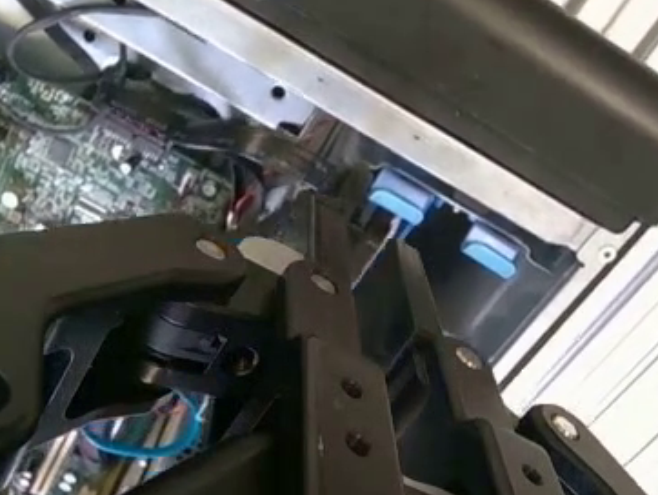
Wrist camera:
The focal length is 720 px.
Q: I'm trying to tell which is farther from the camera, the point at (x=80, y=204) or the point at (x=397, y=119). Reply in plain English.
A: The farther one is the point at (x=80, y=204).
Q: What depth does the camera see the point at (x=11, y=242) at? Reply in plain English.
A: 9.2 cm, roughly.
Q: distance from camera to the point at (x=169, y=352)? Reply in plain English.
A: The point at (x=169, y=352) sits about 11.0 cm away.
